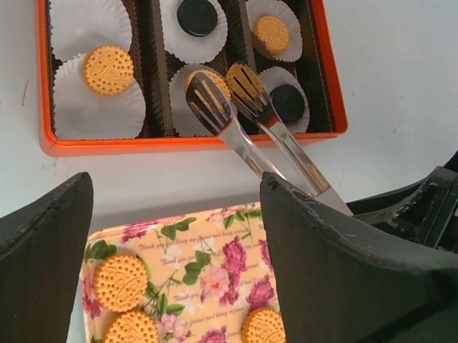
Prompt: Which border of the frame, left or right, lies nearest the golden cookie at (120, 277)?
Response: Left.

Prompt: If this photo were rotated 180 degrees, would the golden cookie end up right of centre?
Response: Yes.

